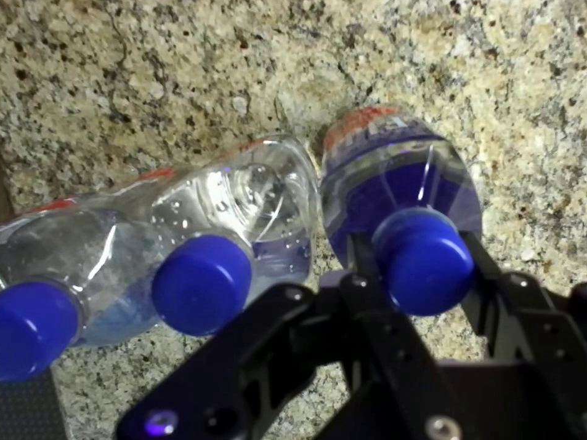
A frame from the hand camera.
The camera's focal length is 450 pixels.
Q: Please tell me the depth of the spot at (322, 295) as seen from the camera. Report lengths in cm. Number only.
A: 12.9
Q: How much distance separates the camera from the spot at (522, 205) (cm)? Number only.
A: 30.6
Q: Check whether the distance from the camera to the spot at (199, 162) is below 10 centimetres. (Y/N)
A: N
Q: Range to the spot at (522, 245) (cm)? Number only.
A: 31.4
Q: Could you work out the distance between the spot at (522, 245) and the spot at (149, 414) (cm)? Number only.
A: 30.0
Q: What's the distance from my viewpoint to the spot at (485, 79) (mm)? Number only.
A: 285
